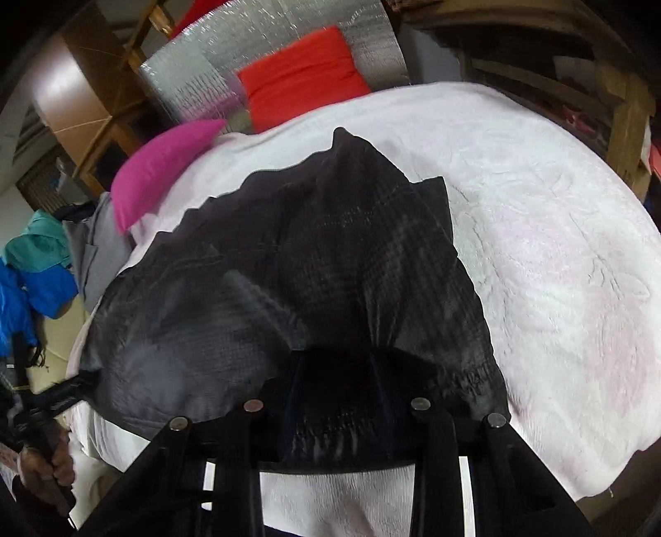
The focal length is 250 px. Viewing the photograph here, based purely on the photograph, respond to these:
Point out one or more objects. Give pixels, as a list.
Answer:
- silver panel [268,54]

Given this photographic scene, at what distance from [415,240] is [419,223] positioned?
0.013m

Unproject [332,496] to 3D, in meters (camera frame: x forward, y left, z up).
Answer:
(0.120, 0.002, -0.128)

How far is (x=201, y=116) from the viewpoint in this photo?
0.767 metres

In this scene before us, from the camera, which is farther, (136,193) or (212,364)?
(136,193)

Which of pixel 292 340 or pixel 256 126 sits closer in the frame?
pixel 292 340

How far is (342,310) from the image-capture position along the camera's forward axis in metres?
0.126

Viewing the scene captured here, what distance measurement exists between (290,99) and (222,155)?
289mm

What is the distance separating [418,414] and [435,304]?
6.0 centimetres

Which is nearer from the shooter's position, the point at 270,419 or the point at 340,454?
the point at 270,419

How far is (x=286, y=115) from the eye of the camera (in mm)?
615

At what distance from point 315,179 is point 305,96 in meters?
0.658

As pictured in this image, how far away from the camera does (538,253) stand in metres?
0.144

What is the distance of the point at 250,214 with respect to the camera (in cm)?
17.6

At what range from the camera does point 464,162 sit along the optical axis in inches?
8.97

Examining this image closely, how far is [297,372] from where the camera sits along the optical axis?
0.315 feet

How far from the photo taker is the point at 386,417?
0.232 ft

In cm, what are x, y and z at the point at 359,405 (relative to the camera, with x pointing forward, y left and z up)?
(10.9, -1.1, -5.3)
